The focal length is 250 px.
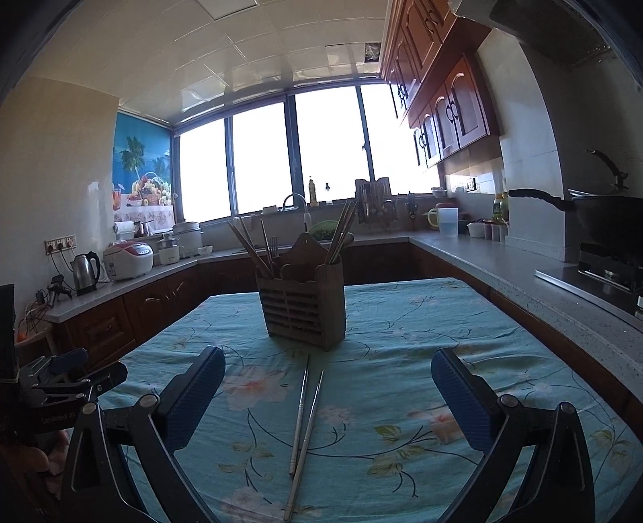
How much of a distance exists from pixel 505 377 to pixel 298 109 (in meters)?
2.531

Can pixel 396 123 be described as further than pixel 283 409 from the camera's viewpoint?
Yes

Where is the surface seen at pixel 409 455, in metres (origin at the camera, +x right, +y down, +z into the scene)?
(0.070, 0.153, 0.161)

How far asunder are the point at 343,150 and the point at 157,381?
233.0 centimetres

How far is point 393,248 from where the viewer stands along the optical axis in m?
1.429

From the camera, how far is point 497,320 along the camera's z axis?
355mm

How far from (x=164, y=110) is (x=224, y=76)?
0.743 m

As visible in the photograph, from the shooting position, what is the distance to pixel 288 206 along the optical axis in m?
2.212

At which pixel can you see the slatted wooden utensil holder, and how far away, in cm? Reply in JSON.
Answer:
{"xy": [304, 306], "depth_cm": 36.5}

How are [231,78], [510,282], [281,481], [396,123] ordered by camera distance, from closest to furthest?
[281,481], [510,282], [231,78], [396,123]

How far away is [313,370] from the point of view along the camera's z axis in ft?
1.037

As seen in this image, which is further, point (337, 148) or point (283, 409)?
point (337, 148)

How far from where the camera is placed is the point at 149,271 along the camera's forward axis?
123.0 cm

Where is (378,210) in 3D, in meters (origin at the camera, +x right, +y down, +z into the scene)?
(0.449, -0.562, 2.060)

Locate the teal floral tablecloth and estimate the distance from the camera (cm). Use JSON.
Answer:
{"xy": [402, 322], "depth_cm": 41.9}

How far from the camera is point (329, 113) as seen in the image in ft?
6.651

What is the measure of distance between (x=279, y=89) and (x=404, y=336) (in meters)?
2.455

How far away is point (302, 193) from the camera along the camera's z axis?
87.72 inches

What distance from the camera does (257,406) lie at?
24.8cm
